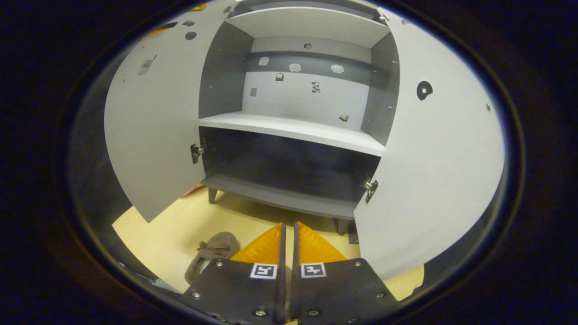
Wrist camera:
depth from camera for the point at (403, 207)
157mm
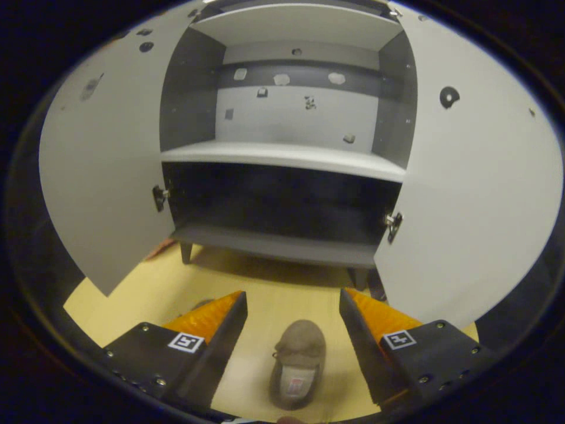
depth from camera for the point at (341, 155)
382mm
